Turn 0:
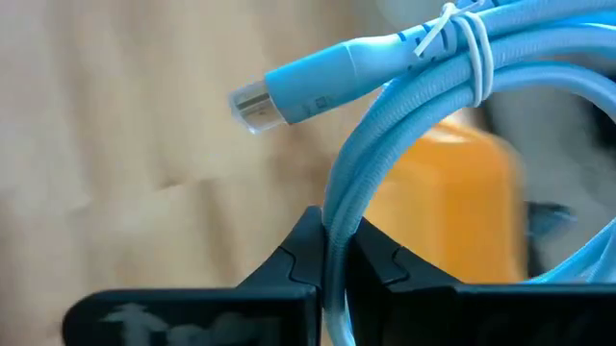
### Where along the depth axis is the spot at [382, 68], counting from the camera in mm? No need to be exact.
About 74 mm.

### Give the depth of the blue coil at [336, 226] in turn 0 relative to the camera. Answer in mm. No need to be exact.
About 83 mm.

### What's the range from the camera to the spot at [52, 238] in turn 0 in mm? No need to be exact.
203 mm, roughly.

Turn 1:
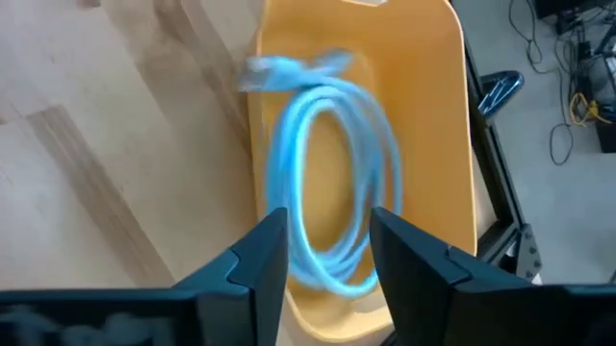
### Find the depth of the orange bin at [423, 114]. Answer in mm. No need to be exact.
Estimated at 238 mm.

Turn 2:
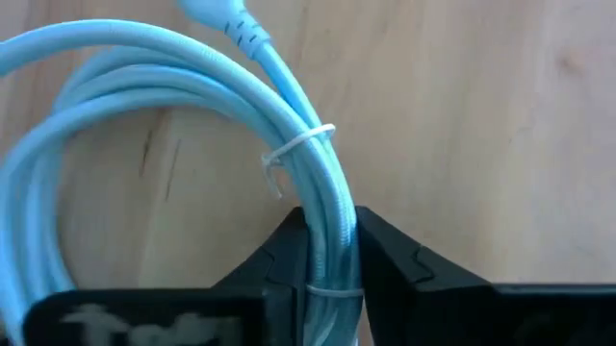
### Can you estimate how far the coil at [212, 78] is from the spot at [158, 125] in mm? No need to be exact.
Just about 40 mm.

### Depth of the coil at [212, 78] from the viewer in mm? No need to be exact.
I'd estimate 98 mm.

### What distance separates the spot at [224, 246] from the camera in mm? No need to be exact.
Looks like 117 mm.

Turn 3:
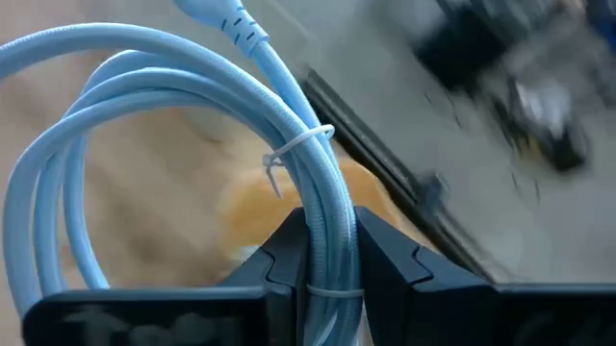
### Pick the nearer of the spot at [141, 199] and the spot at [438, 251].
The spot at [141, 199] is closer.

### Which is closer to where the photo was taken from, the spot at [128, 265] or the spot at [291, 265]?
The spot at [291, 265] is nearer the lens.

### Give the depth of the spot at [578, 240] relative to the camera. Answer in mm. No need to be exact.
The spot at [578, 240] sits about 2120 mm away.

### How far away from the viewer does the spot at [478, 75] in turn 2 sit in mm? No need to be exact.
The spot at [478, 75] in turn 2 sits about 116 mm away.

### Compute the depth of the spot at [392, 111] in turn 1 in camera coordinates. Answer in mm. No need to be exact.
Looks like 260 mm.

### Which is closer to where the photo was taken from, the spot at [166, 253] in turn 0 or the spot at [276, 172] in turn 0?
The spot at [166, 253] in turn 0 sits closer.

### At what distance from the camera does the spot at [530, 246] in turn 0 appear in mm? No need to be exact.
Approximately 344 mm.

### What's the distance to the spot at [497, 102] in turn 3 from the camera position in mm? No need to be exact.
2547 mm, roughly.

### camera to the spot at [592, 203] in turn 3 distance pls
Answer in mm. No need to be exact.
I'd say 2468 mm.

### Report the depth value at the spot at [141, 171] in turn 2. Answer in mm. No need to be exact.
It's about 121 mm away.

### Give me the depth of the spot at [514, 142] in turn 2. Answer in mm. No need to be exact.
113 mm.

